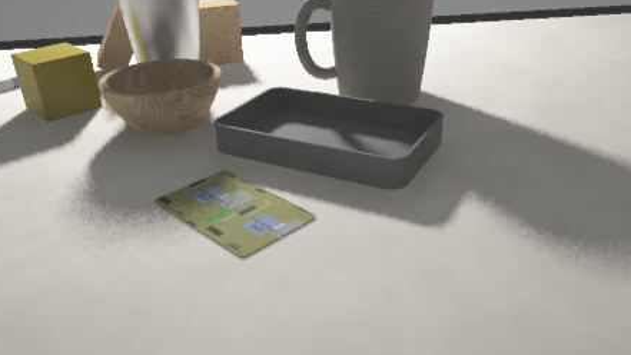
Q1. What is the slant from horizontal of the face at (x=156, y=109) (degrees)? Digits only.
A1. 70

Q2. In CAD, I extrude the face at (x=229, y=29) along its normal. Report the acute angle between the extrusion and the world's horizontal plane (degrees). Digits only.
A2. 0

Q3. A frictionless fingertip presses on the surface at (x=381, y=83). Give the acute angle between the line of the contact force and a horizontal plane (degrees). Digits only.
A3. 6

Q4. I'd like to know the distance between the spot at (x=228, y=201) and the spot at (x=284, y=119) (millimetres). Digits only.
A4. 124

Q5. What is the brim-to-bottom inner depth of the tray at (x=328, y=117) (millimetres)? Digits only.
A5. 19

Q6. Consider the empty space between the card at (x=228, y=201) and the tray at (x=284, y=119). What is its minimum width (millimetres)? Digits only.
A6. 21

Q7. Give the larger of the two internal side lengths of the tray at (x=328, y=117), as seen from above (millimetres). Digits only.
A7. 136

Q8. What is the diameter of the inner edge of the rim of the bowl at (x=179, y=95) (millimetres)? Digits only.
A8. 80

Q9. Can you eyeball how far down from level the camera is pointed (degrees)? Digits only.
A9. 28

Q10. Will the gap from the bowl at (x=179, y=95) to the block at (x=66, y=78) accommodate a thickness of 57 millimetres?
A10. Nope.

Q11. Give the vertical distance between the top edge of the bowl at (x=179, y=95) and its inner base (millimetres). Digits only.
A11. 30

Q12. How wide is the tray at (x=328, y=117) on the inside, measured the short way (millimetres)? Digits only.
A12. 81

